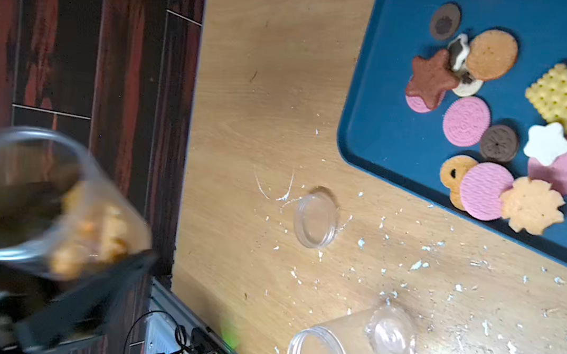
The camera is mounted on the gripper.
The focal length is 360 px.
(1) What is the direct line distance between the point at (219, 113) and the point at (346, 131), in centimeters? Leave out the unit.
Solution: 30.6
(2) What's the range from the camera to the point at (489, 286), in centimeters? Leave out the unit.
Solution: 28.9
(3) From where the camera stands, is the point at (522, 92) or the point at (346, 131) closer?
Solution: point at (522, 92)
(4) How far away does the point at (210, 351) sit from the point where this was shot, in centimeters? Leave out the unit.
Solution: 60.6
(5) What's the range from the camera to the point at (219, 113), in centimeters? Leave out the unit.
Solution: 65.7
